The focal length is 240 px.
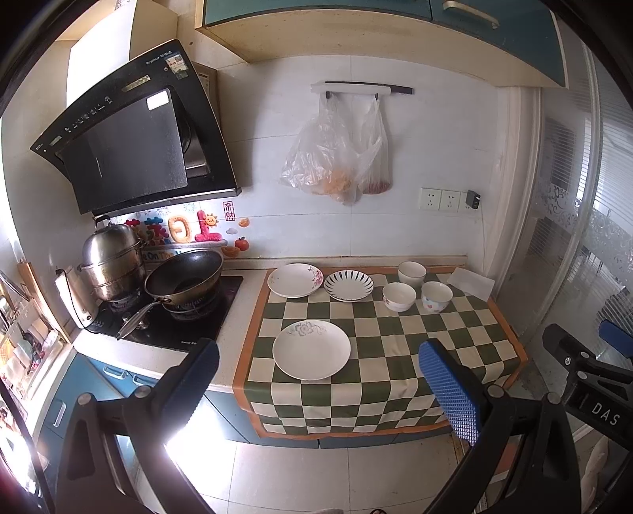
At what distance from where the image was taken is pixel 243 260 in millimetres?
998

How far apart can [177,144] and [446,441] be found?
1732mm

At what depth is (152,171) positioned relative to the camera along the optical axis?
0.566 metres

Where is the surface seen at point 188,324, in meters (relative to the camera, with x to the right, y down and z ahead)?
(-0.441, 0.194, 0.726)

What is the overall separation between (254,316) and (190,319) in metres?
0.232

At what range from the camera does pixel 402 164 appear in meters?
0.774

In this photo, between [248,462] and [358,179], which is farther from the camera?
[248,462]

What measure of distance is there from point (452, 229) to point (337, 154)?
1.918 ft

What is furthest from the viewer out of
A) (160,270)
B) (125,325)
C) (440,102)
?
(160,270)

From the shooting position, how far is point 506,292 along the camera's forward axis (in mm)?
795

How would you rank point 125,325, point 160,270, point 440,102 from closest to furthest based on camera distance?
point 125,325, point 440,102, point 160,270

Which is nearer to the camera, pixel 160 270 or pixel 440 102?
pixel 440 102

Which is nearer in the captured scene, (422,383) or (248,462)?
(422,383)

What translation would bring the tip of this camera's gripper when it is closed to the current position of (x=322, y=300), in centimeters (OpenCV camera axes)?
(1.3, 8.2, 70.1)

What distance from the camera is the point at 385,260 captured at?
98.7cm

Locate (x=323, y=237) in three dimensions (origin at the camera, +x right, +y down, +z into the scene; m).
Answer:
(0.019, -0.112, 0.941)

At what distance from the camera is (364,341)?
669 mm

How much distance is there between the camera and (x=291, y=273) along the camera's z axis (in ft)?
3.166

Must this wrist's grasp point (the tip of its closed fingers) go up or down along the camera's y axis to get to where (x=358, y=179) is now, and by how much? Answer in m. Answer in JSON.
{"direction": "up", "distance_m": 0.306}

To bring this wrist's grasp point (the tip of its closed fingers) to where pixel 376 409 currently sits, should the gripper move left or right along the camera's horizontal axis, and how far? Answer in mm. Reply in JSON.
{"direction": "right", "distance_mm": 160}

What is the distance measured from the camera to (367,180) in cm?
73.2

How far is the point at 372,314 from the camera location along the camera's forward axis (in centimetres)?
76.2

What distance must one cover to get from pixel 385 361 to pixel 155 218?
1.055m

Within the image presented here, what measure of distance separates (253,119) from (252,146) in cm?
9.5

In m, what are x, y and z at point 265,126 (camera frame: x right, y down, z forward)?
(-0.179, -0.473, 0.709)

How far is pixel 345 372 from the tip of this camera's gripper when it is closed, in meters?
0.516

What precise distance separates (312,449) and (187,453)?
674mm
